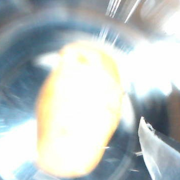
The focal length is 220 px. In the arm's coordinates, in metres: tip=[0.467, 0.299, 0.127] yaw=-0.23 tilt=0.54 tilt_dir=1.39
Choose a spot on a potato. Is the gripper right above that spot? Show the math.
Potato: at (77, 111)
Where the gripper would land: (68, 128)
Offset right in the picture: about 0.006 m
Offset up in the picture: about 0.011 m
Picture right, in the arm's axes = (cos(yaw), sin(yaw)) = (cos(-0.23), sin(-0.23)) = (0.974, -0.228)
Picture up, in the arm's axes = (-sin(yaw), cos(yaw)) = (0.228, 0.974)
Move = offset right * picture right + offset up * picture up = 0.006 * (0.974, -0.228) + 0.011 * (0.228, 0.974) = (0.008, 0.009) m
Goal = tip + move = (0.467, 0.299) + (0.008, 0.009) = (0.475, 0.308) m
Distance to move = sqrt(0.008^2 + 0.009^2) = 0.012 m
Lined up (within 0.02 m)? 0.012 < 0.02, so yes
